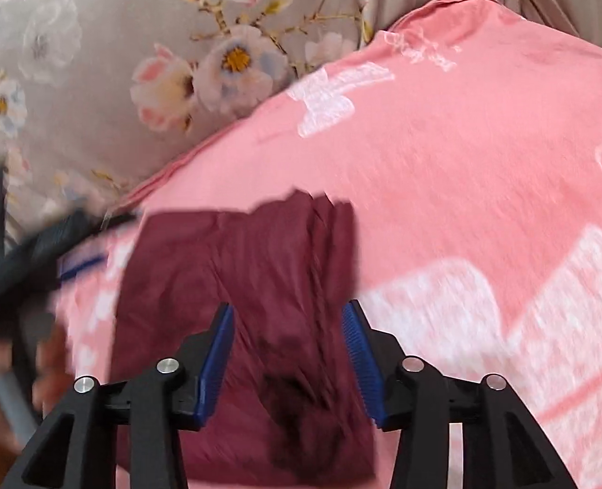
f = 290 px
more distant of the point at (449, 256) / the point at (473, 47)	the point at (473, 47)
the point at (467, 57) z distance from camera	37.6 cm
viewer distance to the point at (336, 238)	25.3 cm
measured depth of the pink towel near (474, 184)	23.6 cm
